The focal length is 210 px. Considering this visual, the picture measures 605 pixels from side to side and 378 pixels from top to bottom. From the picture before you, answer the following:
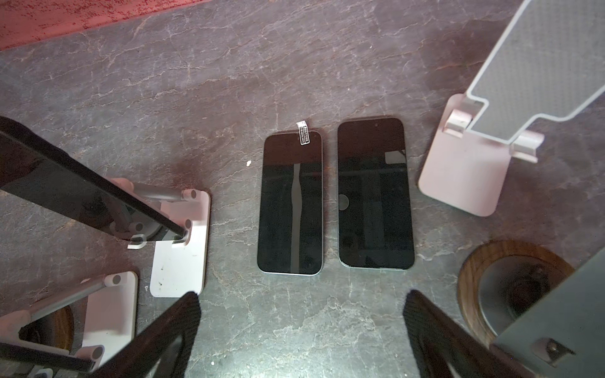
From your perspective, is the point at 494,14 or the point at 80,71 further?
the point at 80,71

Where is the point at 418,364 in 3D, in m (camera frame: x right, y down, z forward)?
(0.047, 0.067, 0.084)

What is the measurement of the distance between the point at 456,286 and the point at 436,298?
0.02 m

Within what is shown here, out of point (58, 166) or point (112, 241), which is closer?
point (58, 166)

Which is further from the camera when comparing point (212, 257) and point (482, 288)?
point (212, 257)

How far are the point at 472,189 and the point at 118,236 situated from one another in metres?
0.35

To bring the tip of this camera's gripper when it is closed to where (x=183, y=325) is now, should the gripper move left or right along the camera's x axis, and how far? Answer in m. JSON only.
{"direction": "left", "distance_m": 0.045}

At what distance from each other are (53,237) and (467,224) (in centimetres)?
51.3

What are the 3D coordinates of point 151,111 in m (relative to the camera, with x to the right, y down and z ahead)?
(-0.222, -0.102, 0.321)

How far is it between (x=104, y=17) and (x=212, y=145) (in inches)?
15.65

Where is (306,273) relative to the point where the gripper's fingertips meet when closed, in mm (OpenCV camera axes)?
(9, 33, 117)

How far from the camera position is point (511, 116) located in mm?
162

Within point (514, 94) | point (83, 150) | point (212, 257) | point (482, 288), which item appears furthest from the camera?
point (83, 150)

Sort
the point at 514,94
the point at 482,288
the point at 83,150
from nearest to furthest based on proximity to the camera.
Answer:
the point at 514,94 → the point at 482,288 → the point at 83,150

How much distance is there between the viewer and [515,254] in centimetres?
17.9

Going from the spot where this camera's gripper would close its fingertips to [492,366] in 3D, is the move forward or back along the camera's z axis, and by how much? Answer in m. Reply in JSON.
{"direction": "back", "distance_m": 0.038}

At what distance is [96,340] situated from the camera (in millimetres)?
241

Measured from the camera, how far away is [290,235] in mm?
224

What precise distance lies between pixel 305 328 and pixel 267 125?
21.7 cm

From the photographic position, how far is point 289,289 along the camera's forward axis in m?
0.22

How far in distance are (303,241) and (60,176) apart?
184mm

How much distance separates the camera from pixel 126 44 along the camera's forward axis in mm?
375

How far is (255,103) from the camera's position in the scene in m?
0.28

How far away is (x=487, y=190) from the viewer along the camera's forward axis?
0.20 metres

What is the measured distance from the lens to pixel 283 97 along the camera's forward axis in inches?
10.97

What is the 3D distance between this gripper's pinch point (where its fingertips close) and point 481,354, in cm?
6.3

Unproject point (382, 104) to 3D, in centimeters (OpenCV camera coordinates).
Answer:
(9.7, -8.6, 24.7)
